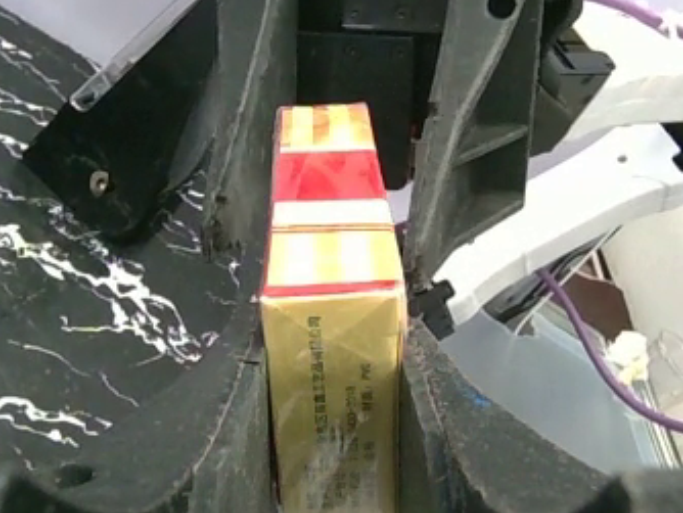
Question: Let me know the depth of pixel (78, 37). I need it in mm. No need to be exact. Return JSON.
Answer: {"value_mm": 740}

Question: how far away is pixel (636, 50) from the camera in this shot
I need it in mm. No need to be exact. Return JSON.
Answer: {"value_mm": 414}

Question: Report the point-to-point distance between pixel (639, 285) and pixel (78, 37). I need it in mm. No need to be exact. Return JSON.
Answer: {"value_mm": 782}

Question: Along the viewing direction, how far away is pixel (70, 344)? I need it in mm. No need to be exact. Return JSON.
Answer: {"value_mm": 526}

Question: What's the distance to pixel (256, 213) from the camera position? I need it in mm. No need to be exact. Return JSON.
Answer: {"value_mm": 214}

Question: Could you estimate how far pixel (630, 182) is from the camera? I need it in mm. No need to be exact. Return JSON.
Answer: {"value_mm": 540}

